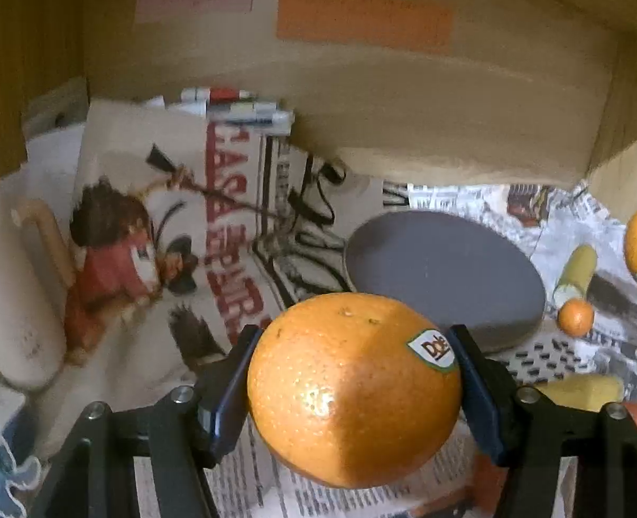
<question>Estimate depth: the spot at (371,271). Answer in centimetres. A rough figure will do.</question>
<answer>28cm</answer>
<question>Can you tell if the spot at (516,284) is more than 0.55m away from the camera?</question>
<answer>no</answer>
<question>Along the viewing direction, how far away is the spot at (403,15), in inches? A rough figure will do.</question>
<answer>11in</answer>
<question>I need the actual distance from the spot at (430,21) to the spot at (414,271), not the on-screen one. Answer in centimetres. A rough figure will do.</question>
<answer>29cm</answer>
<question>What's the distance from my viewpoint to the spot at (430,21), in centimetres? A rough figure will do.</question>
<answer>29cm</answer>
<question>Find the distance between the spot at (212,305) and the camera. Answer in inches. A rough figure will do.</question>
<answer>10in</answer>
